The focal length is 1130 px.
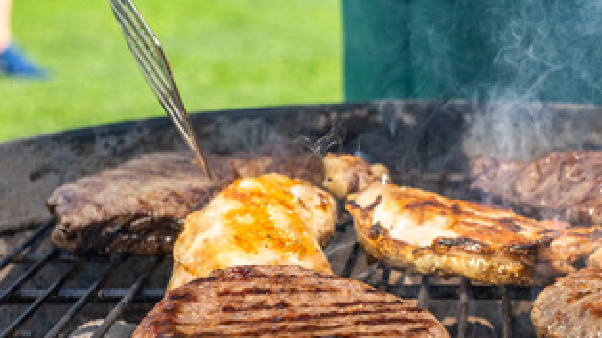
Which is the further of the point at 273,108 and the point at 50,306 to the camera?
the point at 273,108

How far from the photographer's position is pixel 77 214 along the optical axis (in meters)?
2.16

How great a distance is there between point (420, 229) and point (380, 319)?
18.0 inches

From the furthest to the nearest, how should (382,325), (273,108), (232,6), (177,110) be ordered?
1. (232,6)
2. (273,108)
3. (177,110)
4. (382,325)

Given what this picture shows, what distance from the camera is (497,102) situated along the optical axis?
8.65 feet

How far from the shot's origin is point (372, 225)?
2116 millimetres

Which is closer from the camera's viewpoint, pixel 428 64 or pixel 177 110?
pixel 177 110

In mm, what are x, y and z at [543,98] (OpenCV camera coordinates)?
(609, -175, 2791)

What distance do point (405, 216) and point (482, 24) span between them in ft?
2.86

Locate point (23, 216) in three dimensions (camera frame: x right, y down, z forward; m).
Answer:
(-0.57, 0.10, 2.42)

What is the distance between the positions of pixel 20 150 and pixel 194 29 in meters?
7.97

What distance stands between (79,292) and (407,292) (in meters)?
0.61

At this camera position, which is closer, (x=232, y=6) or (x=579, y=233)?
(x=579, y=233)

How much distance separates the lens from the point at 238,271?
185 cm

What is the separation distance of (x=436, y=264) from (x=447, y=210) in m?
0.16

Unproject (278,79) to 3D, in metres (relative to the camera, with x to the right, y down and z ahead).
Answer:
(-0.16, -0.65, 8.22)

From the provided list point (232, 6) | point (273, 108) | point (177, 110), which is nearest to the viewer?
point (177, 110)

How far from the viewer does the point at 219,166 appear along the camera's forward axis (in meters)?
2.44

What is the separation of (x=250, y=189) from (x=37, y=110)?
5.54 m

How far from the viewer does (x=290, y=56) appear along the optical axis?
9.05 metres

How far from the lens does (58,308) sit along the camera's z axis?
7.26ft

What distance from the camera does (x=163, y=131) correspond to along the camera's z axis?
2.65 meters

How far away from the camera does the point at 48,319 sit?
218 centimetres
